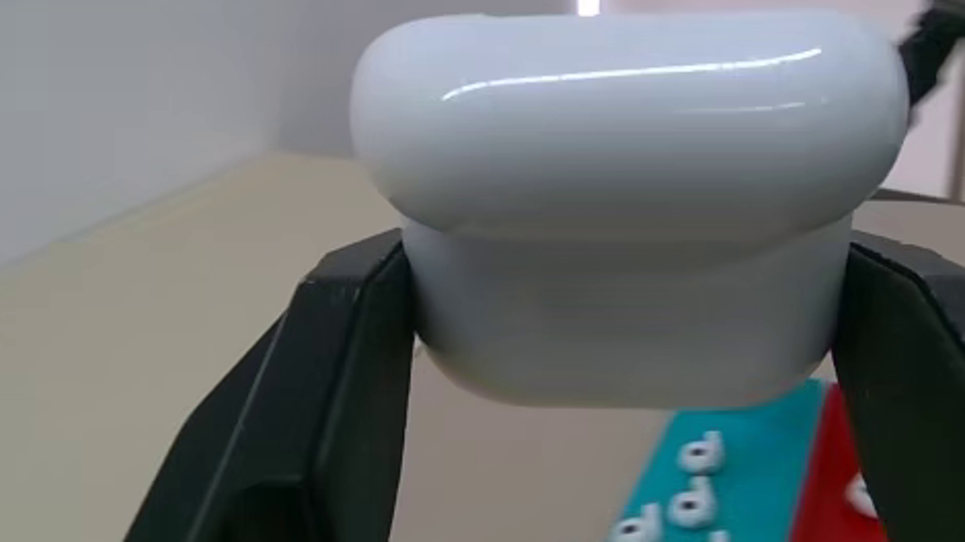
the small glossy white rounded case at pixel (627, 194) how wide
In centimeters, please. about 4 cm
